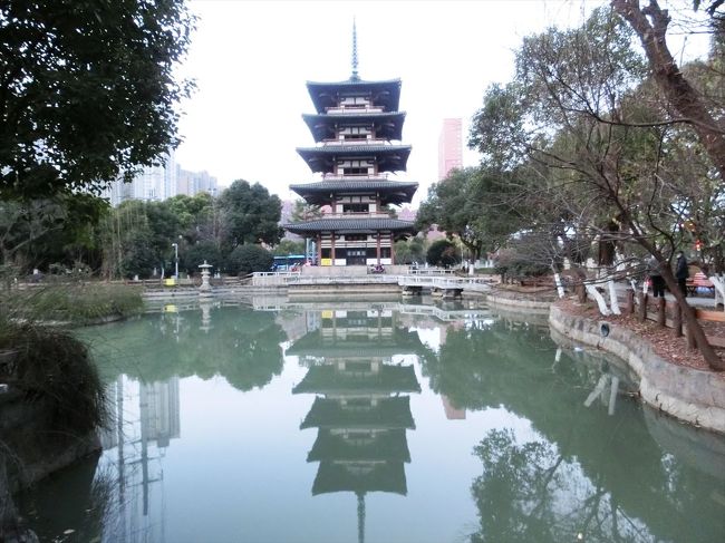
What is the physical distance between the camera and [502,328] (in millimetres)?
14602

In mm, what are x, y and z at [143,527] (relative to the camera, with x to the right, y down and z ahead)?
(-1527, 1787, 3604)

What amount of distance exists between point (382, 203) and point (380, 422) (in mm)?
25086

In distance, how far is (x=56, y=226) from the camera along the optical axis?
4469 mm

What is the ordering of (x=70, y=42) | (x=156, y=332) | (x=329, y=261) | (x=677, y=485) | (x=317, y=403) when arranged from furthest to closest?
(x=329, y=261), (x=156, y=332), (x=317, y=403), (x=677, y=485), (x=70, y=42)

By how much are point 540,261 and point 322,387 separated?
21.0 feet

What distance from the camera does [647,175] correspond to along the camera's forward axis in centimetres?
692

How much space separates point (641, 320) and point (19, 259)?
12.0m

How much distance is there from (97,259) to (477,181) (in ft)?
69.2

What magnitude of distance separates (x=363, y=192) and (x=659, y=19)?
26.1 metres

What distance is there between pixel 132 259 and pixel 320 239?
10754 millimetres

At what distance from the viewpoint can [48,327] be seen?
4.27 meters

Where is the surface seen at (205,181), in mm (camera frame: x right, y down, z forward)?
(-23026, -13275, 76000)

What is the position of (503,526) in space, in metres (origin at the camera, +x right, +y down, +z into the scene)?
(1.01, 1.83, 3.71)

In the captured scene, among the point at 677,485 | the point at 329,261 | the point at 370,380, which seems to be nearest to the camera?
the point at 677,485

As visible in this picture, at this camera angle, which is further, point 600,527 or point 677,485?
point 677,485

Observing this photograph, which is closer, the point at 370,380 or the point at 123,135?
the point at 123,135

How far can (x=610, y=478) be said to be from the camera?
14.7 feet

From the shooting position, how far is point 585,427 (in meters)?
5.93

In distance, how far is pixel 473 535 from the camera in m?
3.56

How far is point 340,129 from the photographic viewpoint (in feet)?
101

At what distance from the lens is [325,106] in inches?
1249

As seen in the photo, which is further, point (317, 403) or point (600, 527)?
point (317, 403)
